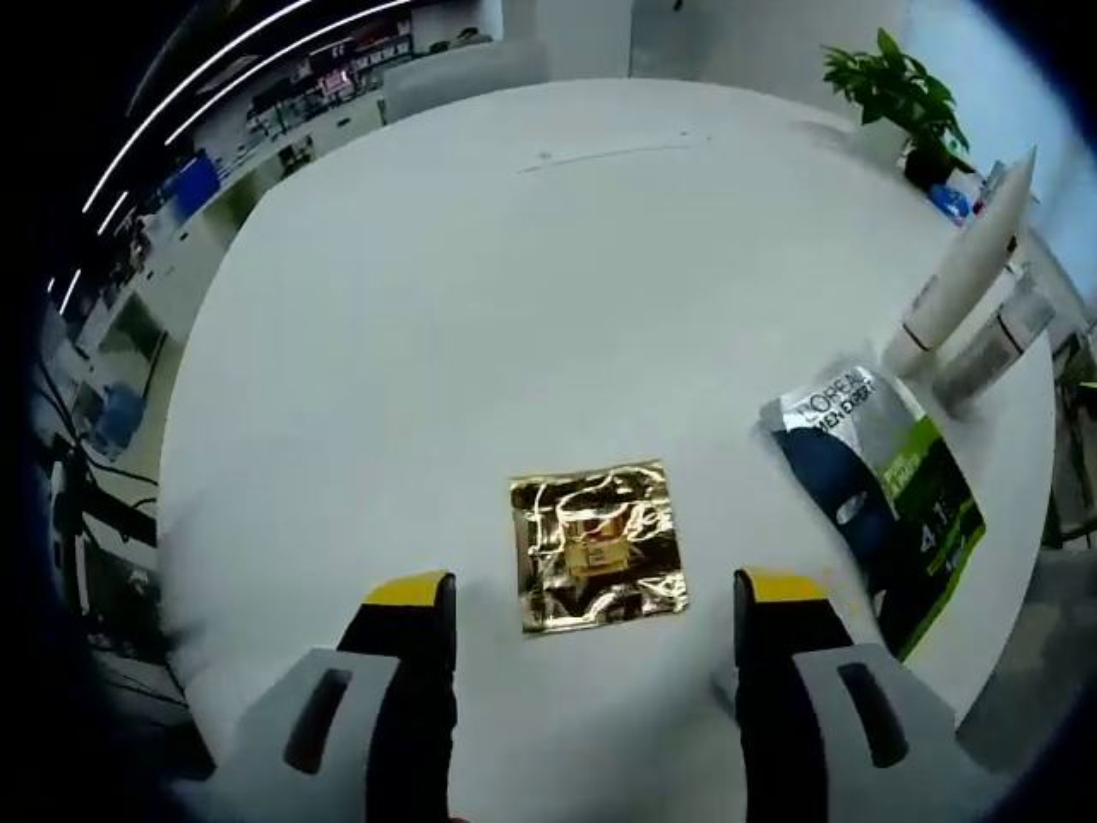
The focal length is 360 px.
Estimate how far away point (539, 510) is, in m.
0.143
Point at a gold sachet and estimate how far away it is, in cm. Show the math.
Pixel: (600, 561)
Endpoints: (517, 557), (676, 537)
Size in the image = √((676 − 517)² + (557 − 537)²) = 160 px
True size ≈ 6.3 cm
Distance from the camera = focal length × true size / size in the image = 360 × 6.3 / 160 = 14.2 cm
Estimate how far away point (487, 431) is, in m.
0.161
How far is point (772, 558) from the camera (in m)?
0.130
